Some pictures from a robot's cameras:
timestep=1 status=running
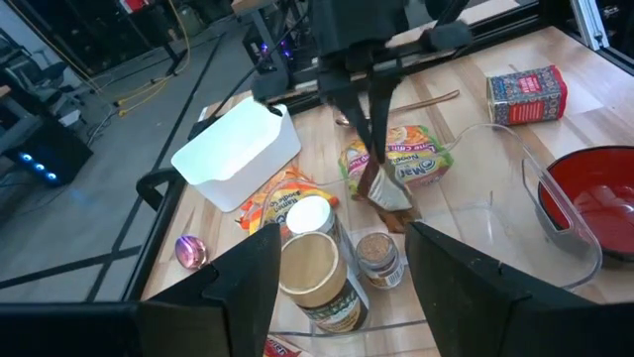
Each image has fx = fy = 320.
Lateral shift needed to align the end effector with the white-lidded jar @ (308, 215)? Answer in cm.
The arm's lateral step to align the jaws with the white-lidded jar @ (308, 215) is 2.1 cm left.
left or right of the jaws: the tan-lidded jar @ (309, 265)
From the hand's current position, the tan-lidded jar @ (309, 265) is to the left.
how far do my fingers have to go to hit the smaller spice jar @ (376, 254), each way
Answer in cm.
To bring the fingertips to the smaller spice jar @ (376, 254), the gripper must move 4.5 cm right, 11.6 cm down and 17.1 cm forward.
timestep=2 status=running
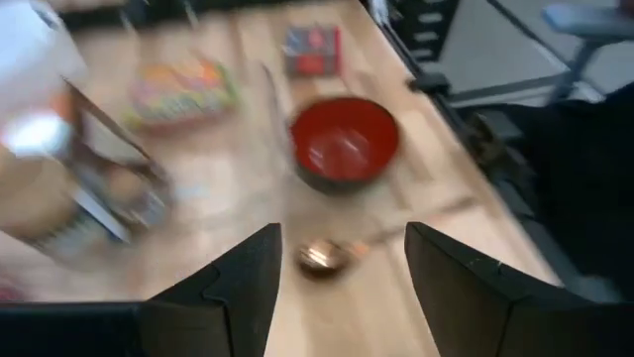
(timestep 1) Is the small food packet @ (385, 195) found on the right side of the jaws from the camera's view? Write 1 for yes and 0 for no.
1
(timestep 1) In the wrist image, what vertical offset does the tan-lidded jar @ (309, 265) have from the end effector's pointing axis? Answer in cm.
On the wrist cam picture, the tan-lidded jar @ (309, 265) is away from where the fingers aim, vertically, by 9.8 cm down.
